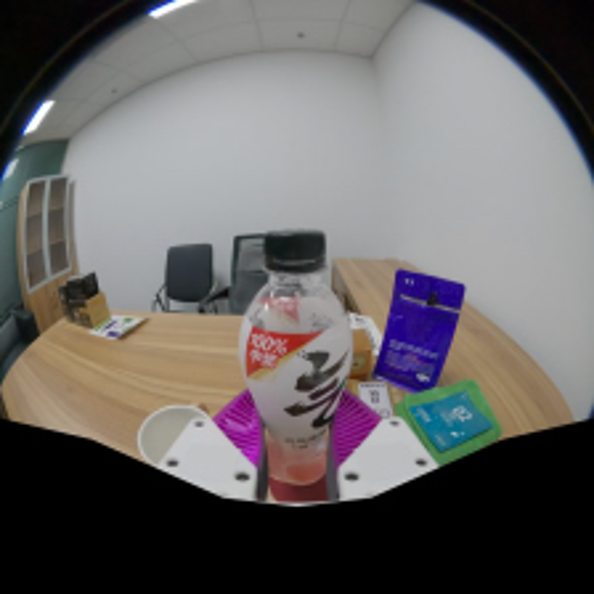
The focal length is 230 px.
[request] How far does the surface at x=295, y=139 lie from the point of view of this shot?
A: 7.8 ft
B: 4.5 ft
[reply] B
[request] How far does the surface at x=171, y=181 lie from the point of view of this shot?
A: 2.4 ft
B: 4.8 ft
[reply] B
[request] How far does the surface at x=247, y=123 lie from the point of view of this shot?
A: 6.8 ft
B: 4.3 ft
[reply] B
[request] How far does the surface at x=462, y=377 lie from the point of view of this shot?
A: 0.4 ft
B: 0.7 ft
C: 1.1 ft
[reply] C
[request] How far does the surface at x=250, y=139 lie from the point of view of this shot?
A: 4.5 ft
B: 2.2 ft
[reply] A
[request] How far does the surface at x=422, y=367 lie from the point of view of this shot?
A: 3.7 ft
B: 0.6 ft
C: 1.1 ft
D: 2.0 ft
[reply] C
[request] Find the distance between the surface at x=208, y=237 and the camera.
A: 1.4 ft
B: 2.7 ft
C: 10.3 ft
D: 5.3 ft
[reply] D
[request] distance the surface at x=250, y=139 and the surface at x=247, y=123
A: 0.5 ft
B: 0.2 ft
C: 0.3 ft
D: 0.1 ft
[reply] A
